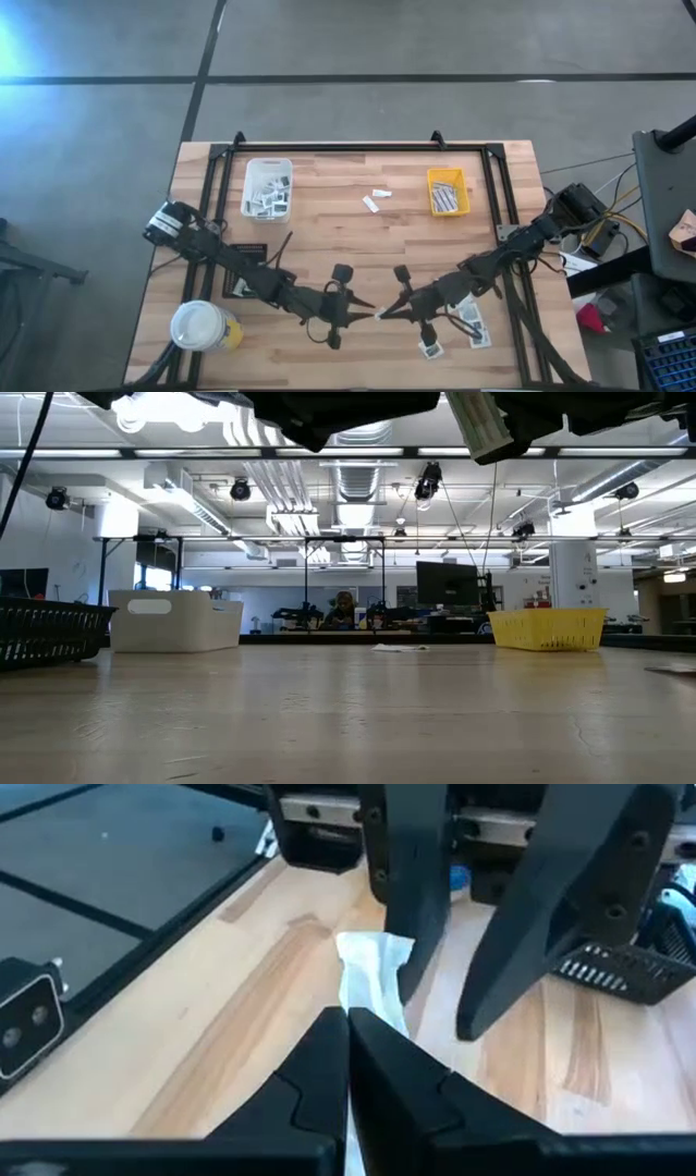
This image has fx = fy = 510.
Guess how far the packet seen at x=370, y=967 is from the lens.
[A] 37.3 in
[B] 9.5 in
[C] 18.8 in
[D] 4.8 in
[D]
What's the distance from my viewpoint to point x=4, y=836?
[A] 75.6 in
[B] 43.6 in
[C] 25.2 in
[A]
Estimate the camera's range to point x=47, y=1041.
[A] 15.7 in
[B] 10.1 in
[B]
Could you estimate how far point x=456, y=793 is from the camera?
[A] 9.2 in
[B] 6.5 in
[B]
